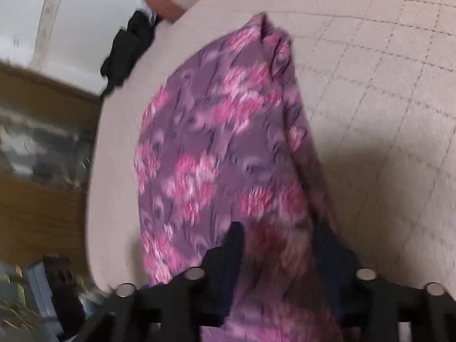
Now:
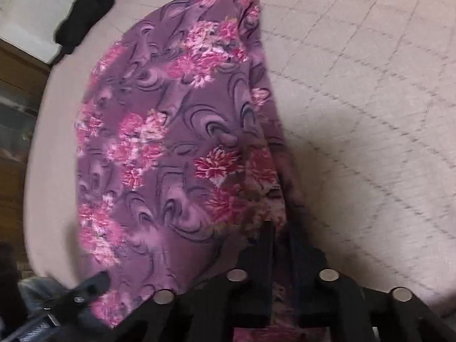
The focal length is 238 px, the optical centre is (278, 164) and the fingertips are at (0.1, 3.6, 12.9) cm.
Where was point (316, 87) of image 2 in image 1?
[348, 122]
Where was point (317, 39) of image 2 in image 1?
[345, 71]
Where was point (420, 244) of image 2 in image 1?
[446, 272]
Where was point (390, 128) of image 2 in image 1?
[417, 160]
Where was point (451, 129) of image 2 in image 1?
out of view
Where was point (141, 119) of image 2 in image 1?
[195, 161]
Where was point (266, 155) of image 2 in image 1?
[296, 191]
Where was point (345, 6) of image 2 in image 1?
[369, 30]
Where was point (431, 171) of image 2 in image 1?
out of view
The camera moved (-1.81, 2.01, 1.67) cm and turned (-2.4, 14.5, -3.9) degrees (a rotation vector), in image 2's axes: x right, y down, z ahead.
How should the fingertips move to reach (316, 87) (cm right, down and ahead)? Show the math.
In image 1: (348, 122)
Lens distortion: too large to triangulate
Estimated depth ≈ 17.1 cm
Right of the camera ≈ 2.9 cm
Down from the camera ≈ -5.8 cm
Offset = (right, down, depth) - fingertips = (2.9, -5.8, 17.1) - (0.1, 3.6, 12.9) = (2.8, -9.4, 4.2) cm
Between the fingers? no
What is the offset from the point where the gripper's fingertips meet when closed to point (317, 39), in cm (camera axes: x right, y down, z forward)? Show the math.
In image 1: (345, 71)
Lens distortion: too large to triangulate
Estimated depth ≈ 18.3 cm
Right of the camera ≈ 3.3 cm
Down from the camera ≈ -10.8 cm
Offset = (right, down, depth) - fingertips = (3.3, -10.8, 18.3) - (0.1, 3.6, 12.9) = (3.2, -14.4, 5.4) cm
Between the fingers? no
